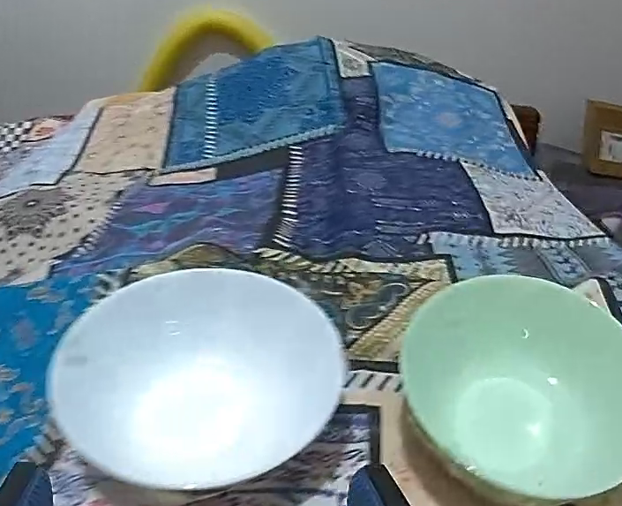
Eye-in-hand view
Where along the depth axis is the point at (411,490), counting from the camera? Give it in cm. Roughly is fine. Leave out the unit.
25
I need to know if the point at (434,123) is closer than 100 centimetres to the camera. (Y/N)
Y.
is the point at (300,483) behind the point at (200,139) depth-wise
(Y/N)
N.
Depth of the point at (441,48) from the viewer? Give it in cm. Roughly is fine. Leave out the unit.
147
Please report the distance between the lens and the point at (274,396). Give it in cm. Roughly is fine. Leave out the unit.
28
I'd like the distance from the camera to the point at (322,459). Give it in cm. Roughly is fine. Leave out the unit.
26
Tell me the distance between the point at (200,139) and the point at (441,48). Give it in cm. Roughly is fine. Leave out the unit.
100
